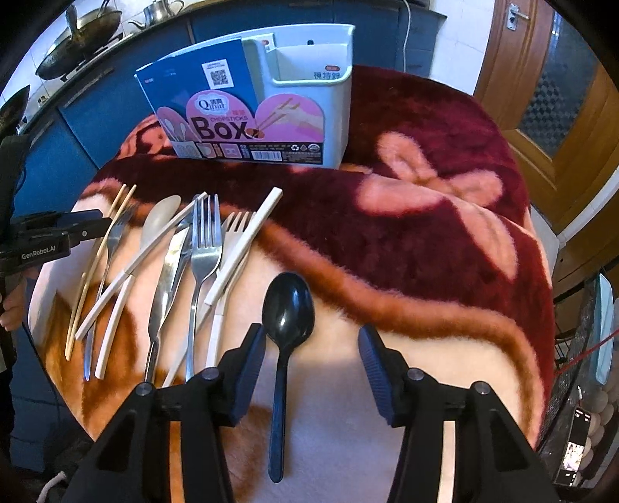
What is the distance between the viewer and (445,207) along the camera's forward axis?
15.4 centimetres

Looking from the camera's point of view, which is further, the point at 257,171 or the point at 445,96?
the point at 445,96

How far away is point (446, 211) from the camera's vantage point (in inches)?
6.01

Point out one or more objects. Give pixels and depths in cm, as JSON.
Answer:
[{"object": "blanket-covered desk", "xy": [445, 216], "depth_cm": 15.1}, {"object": "grey spoon", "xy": [161, 220], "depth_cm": 16.2}, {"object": "blue chopstick box", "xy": [252, 100], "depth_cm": 13.2}, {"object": "black spoon", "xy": [286, 313], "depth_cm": 11.7}]

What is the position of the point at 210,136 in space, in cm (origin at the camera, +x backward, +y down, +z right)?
(-16.8, -11.4, -8.6)

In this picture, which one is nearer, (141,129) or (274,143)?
(274,143)

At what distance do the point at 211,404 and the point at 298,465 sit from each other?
74mm

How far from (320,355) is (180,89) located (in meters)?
0.213

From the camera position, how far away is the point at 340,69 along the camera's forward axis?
5.53 inches

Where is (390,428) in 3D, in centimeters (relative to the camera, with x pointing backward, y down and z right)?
(-10.0, 8.5, 4.2)

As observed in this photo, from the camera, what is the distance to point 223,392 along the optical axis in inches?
2.68

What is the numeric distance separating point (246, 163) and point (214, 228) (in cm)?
8.1

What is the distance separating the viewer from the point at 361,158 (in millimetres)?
207

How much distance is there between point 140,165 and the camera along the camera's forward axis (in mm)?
213

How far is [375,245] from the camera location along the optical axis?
14.6 centimetres

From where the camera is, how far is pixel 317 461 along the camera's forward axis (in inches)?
3.72

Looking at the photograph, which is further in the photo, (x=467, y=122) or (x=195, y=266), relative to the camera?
(x=467, y=122)

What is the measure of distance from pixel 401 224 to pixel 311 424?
135mm
